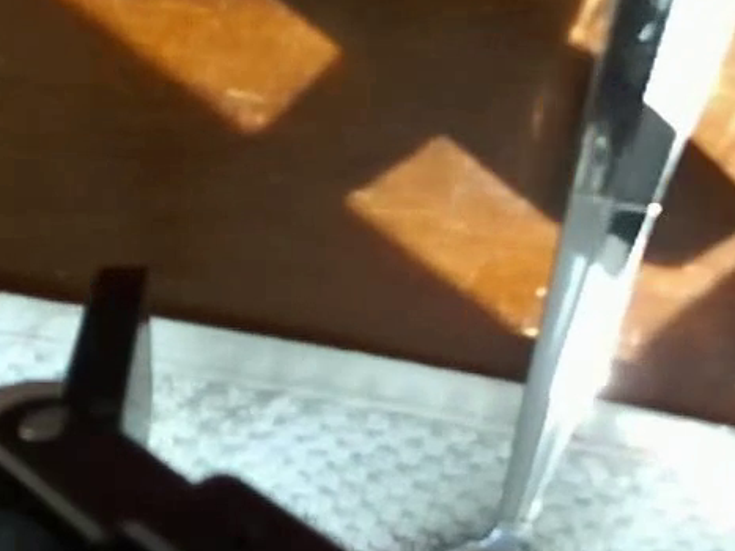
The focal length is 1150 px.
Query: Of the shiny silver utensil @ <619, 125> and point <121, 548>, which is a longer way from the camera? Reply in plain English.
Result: The shiny silver utensil @ <619, 125> sits farther back.
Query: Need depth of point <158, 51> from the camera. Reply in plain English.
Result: Somewhere near 15.0 centimeters.
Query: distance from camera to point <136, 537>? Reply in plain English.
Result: I'd say 9.2 centimeters.
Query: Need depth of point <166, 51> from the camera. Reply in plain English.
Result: It's 15.0 centimeters away.
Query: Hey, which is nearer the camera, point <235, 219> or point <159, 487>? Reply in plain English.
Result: Point <159, 487> is nearer the lens.
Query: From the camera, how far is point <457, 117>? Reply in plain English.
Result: About 15.5 centimeters.
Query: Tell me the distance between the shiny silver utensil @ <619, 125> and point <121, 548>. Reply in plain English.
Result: Roughly 9.0 centimeters in a straight line.
